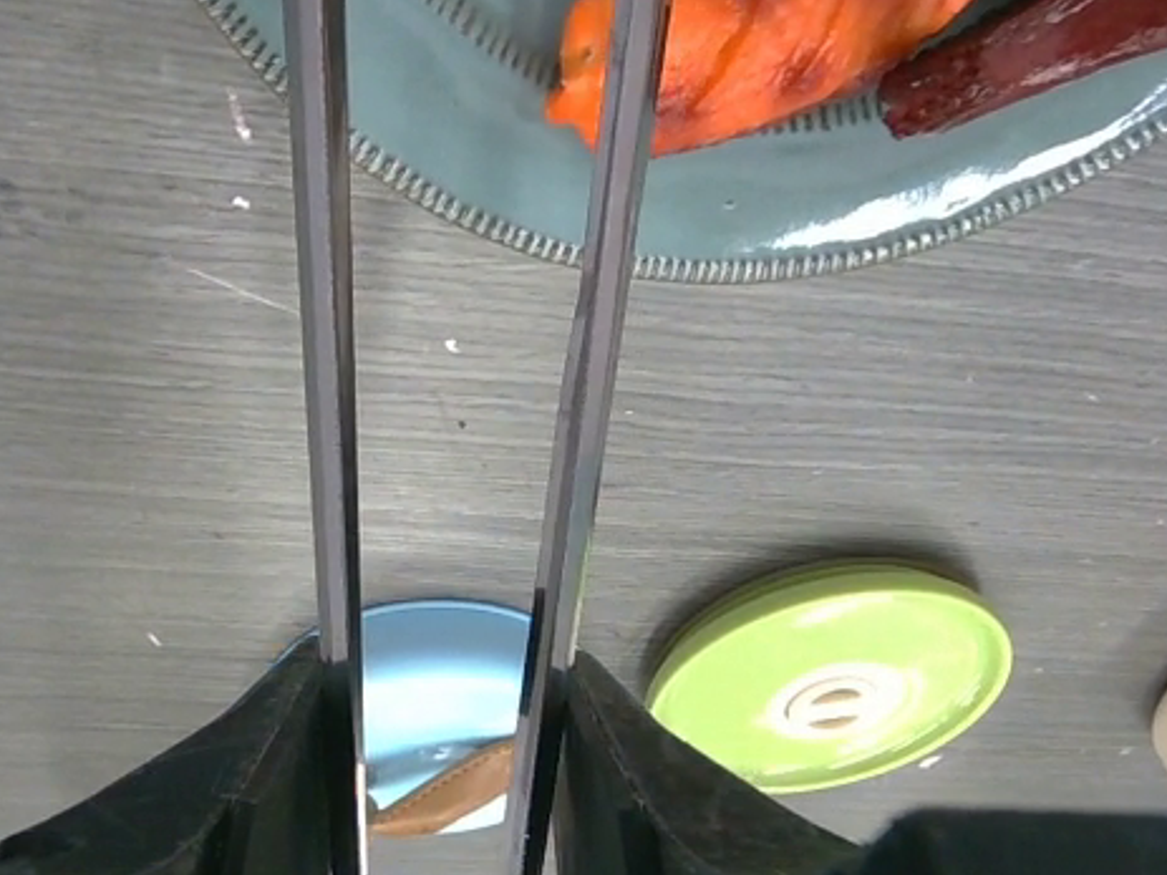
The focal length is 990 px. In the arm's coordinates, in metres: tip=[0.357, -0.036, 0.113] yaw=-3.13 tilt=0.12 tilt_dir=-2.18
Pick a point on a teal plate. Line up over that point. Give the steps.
Teal plate: at (449, 13)
Spot straight below the gripper: (414, 310)
Error right in the image ≈ 0.007 m
Error up in the image ≈ 0.066 m
Image right, in the arm's axes = (cos(yaw), sin(yaw)) = (cos(-3.13), sin(-3.13)) = (-1.000, -0.012)
Image up, in the arm's axes = (-sin(yaw), cos(yaw)) = (0.012, -1.000)
Move = error right · image right + error up · image up = 0.007 · (-1.000, -0.012) + 0.066 · (0.012, -1.000) = (-0.006, -0.066) m
New position = tip + move = (0.357, -0.036) + (-0.006, -0.066) = (0.351, -0.102) m
Length of the move = √((-0.006)² + (-0.066)²) = 0.066 m
Lined up to begin with (within 0.02 m)? 0.066 ≥ 0.02, so no
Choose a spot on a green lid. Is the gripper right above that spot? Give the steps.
Green lid: at (833, 674)
Spot straight below the gripper: (414, 310)
Error right in the image ≈ 0.130 m
Error up in the image ≈ -0.134 m
Image right, in the arm's axes = (cos(yaw), sin(yaw)) = (cos(-3.13), sin(-3.13)) = (-1.000, -0.012)
Image up, in the arm's axes = (-sin(yaw), cos(yaw)) = (0.012, -1.000)
Move = error right · image right + error up · image up = 0.130 · (-1.000, -0.012) + (-0.134) · (0.012, -1.000) = (-0.132, 0.132) m
New position = tip + move = (0.357, -0.036) + (-0.132, 0.132) = (0.225, 0.096) m
Length of the move = √((-0.132)² + 0.132²) = 0.187 m
Lined up (within 0.02 m)? 0.187 ≥ 0.02, so no
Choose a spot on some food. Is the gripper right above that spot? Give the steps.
Food: at (787, 23)
Spot straight below the gripper: (414, 310)
Error right in the image ≈ 0.058 m
Error up in the image ≈ 0.068 m
Image right, in the arm's axes = (cos(yaw), sin(yaw)) = (cos(-3.13), sin(-3.13)) = (-1.000, -0.012)
Image up, in the arm's axes = (-sin(yaw), cos(yaw)) = (0.012, -1.000)
Move = error right · image right + error up · image up = 0.058 · (-1.000, -0.012) + 0.068 · (0.012, -1.000) = (-0.057, -0.069) m
New position = tip + move = (0.357, -0.036) + (-0.057, -0.069) = (0.300, -0.105) m
Length of the move = √((-0.057)² + (-0.069)²) = 0.089 m
Lined up (within 0.02 m)? 0.089 ≥ 0.02, so no
